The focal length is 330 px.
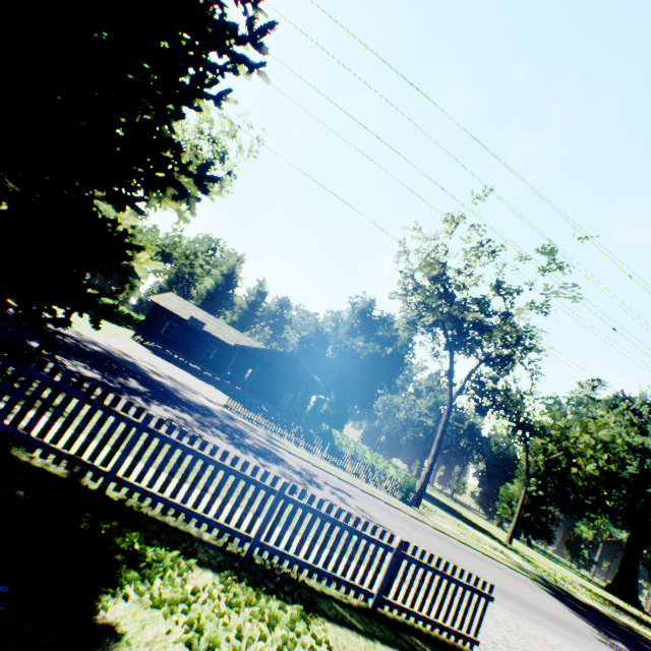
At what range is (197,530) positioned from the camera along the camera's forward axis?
5250 mm

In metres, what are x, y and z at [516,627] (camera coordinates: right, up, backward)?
(5.39, -8.52, -9.20)

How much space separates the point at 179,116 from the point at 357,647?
7.81 meters

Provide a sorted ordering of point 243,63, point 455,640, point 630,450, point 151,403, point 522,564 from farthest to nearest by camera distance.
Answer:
1. point 630,450
2. point 522,564
3. point 151,403
4. point 455,640
5. point 243,63

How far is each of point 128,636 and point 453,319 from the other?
85.7 feet

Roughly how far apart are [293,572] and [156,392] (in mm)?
11012

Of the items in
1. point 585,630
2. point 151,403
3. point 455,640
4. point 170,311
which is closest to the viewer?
point 455,640

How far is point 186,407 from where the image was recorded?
14.5 m

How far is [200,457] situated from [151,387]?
1096cm

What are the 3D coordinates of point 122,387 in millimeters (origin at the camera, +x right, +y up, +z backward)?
(-7389, -2241, -11852)

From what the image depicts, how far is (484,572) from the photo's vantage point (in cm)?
1476

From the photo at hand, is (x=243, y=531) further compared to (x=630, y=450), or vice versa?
(x=630, y=450)

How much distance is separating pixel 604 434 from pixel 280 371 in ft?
140

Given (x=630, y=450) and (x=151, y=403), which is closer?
(x=151, y=403)

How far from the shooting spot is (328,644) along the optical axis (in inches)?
167

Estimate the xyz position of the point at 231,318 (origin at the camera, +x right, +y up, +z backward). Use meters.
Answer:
(-21.34, 1.50, -73.81)

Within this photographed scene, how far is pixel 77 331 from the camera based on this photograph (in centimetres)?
1914

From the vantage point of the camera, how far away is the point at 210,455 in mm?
5406

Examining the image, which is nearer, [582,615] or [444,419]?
[582,615]

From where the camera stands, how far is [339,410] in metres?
60.4

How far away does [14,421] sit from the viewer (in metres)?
4.74

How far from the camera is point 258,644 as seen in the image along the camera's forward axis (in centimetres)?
370

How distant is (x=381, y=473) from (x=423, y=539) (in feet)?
27.4
